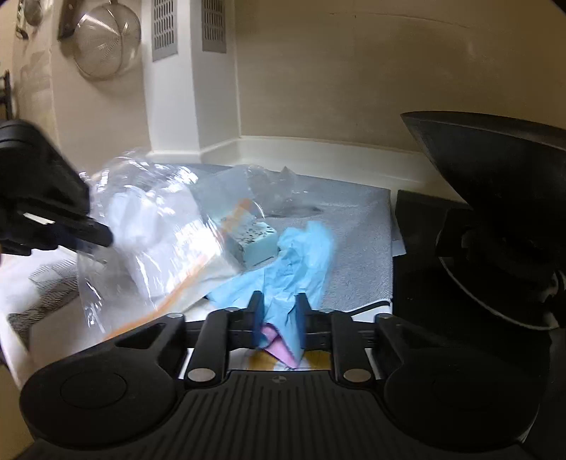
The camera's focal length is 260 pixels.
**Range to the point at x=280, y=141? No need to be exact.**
Around 55 cm.

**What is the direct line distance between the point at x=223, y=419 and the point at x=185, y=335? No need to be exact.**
About 5 cm, straight-line.

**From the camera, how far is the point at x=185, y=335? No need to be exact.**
Maybe 8 cm.

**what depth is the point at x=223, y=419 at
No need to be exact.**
The camera is 4 cm from the point at x=223, y=419.

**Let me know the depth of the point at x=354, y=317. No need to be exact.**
17 cm from the camera.

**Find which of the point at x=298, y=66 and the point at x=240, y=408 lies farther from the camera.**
The point at x=298, y=66 is further.

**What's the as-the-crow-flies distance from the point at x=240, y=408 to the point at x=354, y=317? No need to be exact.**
I get 14 cm.

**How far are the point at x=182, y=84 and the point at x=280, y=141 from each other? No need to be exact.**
Around 24 cm, point to point.

